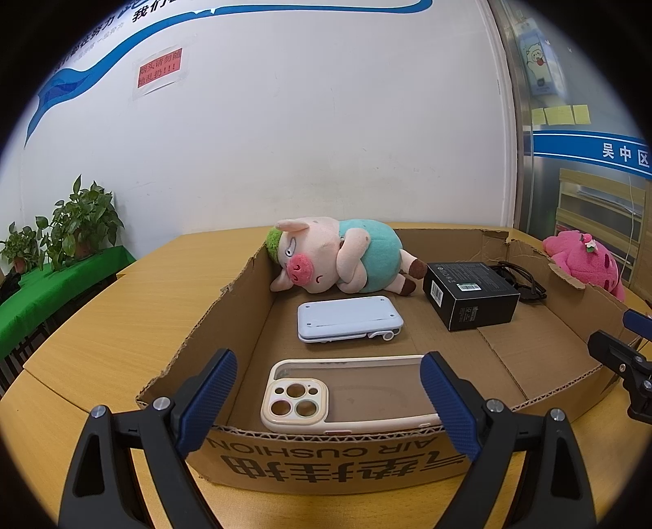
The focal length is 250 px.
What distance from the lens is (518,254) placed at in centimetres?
35.4

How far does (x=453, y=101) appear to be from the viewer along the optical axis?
63.8 cm

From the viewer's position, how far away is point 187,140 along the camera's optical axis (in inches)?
27.09

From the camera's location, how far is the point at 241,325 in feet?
0.714

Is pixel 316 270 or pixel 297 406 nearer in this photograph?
pixel 297 406

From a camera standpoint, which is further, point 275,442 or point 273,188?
point 273,188

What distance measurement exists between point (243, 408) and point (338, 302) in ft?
0.492

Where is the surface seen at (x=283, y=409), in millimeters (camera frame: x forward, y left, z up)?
(166, 33, -95)

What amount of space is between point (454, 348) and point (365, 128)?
2.432 ft

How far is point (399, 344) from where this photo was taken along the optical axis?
245mm

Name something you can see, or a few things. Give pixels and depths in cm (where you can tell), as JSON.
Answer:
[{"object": "shallow cardboard box", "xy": [326, 460], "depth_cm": 8.3}, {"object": "black carton", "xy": [470, 294], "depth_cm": 24.4}, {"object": "cream phone case", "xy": [346, 394], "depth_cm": 18.9}, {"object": "pink plush toy", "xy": [587, 260]}]

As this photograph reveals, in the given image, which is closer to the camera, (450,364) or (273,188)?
(450,364)

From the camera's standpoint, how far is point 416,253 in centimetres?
39.4

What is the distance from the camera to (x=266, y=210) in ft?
2.679

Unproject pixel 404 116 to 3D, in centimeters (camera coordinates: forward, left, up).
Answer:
(67.9, -25.6, 55.5)

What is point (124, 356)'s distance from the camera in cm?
22.4

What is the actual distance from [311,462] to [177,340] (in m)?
0.248

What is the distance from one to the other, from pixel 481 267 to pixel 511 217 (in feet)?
2.594
